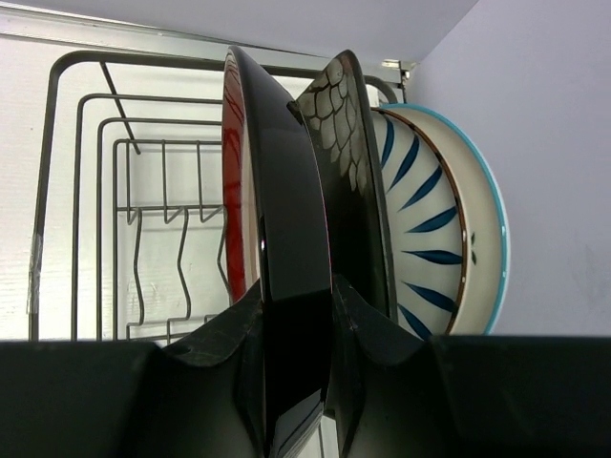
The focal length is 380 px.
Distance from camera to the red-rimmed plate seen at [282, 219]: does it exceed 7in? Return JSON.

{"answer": false}

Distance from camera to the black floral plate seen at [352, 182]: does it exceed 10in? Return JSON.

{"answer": false}

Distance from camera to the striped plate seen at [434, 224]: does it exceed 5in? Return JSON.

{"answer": true}

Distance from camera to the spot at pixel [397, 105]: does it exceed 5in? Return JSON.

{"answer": true}

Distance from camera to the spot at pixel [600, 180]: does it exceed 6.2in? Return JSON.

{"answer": true}

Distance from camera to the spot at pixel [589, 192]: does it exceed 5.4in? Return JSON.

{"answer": true}

